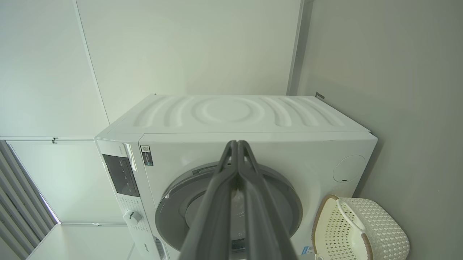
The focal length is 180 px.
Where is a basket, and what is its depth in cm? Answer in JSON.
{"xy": [383, 217], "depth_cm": 43.1}
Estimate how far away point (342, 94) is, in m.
0.64
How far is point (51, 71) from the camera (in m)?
0.85
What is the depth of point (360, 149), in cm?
48.3
